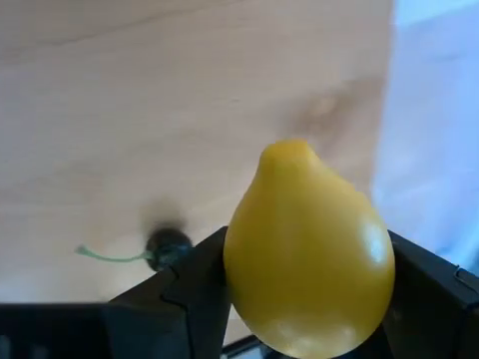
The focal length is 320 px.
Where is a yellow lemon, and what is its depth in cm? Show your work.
Pixel: (309, 259)
Edges: (240, 202), (377, 325)
Span in the image = sqrt((377 - 240)**2 + (325 - 202)**2) = 184 px
Real span ~ 4.5 cm
Depth = focal length * real span / span in the image = 320 * 4.5 / 184 = 7.8 cm
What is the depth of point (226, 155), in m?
0.168
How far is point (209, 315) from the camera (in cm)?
7.6
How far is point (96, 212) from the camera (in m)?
0.160
